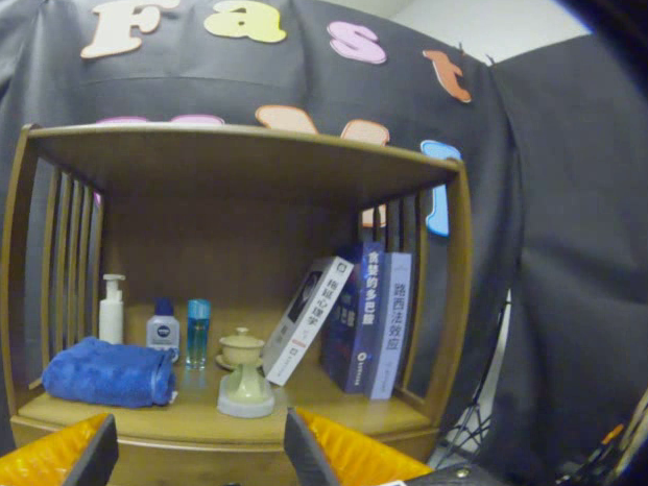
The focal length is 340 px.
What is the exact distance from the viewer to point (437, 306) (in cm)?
89.8

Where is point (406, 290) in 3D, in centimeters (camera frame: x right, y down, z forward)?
(12.8, 7.6, 50.4)

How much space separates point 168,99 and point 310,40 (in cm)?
47.8

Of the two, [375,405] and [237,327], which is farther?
[237,327]

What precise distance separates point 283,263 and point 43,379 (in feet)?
1.67

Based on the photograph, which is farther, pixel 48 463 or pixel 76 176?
pixel 76 176

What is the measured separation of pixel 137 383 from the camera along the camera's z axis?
0.33 m

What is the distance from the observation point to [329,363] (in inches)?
23.74

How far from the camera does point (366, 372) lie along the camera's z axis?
19.77 inches

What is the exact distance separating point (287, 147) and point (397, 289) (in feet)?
0.90

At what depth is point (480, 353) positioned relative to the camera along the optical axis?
1008 millimetres

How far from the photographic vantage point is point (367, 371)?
1.647 ft

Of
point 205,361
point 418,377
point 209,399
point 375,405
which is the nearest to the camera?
point 209,399

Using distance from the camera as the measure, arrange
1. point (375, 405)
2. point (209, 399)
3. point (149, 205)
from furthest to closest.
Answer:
1. point (149, 205)
2. point (375, 405)
3. point (209, 399)

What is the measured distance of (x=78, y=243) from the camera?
1.482 ft

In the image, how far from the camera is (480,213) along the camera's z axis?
97.8 cm

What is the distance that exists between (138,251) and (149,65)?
0.54 meters

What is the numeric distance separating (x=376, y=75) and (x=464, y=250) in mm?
730

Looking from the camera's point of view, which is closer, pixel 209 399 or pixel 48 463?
pixel 48 463

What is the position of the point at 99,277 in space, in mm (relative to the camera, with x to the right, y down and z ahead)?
(-421, 69, 544)

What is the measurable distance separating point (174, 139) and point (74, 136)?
114 mm

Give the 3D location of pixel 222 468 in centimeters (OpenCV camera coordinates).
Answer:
(-8.7, 27.8, 28.1)

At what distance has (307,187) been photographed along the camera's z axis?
58.0 centimetres
